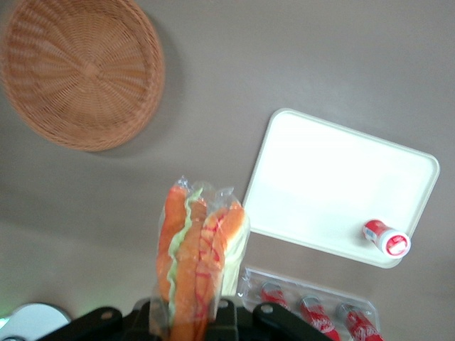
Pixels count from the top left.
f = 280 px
Is the width of the tray at <325, 177> over 10cm?
[A] No [B] Yes
B
What horizontal direction, left or right, takes the basket at <82, 64> to the tray at <325, 177> in this picture?
[A] left [B] right
B
Which vertical direction in the frame gets the basket at <82, 64> over to the tray at <325, 177>?
[A] up [B] down
B
